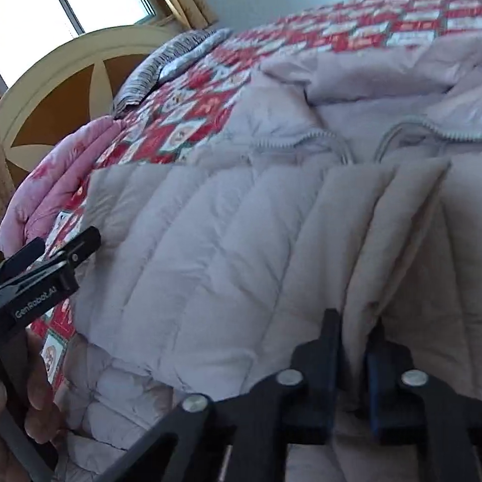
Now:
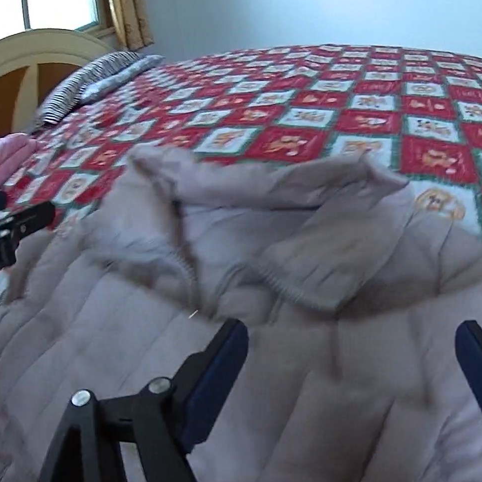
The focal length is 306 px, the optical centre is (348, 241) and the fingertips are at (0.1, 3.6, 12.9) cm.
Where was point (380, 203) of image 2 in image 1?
out of view
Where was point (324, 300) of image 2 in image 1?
out of view
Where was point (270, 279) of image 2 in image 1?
[433, 128]
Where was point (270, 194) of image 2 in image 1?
[413, 70]
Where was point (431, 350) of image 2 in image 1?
out of view
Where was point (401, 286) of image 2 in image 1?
out of view
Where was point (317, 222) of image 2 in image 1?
[459, 91]
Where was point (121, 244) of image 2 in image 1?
[265, 132]
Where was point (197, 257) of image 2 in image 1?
[346, 137]
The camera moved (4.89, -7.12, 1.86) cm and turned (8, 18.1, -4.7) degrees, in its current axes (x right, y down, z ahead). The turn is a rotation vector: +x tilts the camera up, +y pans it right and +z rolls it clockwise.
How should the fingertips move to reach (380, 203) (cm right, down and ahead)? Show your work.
Same point in image 1: out of view, so can't triangulate
Depth by eye ≈ 21.9 cm
Right of the camera = (x − centre x) × depth ÷ focal length = (380 − 348) × 21.9 ÷ 306 = 2.3 cm
Down from the camera = (y − centre y) × depth ÷ focal length = (203 − 241) × 21.9 ÷ 306 = -2.7 cm
Offset = (right, down, depth) − fingertips = (2.3, -2.7, 21.9) − (0.1, 3.6, 12.9) = (2.2, -6.3, 9.0) cm
If I closed now, would that point be between the fingertips? no
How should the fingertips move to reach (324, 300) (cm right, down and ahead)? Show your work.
Same point in image 1: out of view, so can't triangulate
Depth by eye ≈ 17.7 cm
Right of the camera = (x − centre x) × depth ÷ focal length = (324 − 348) × 17.7 ÷ 306 = -1.4 cm
Down from the camera = (y − centre y) × depth ÷ focal length = (300 − 241) × 17.7 ÷ 306 = 3.4 cm
Offset = (right, down, depth) − fingertips = (-1.4, 3.4, 17.7) − (0.1, 3.6, 12.9) = (-1.5, -0.2, 4.8) cm
If I closed now, would that point be between the fingertips? no
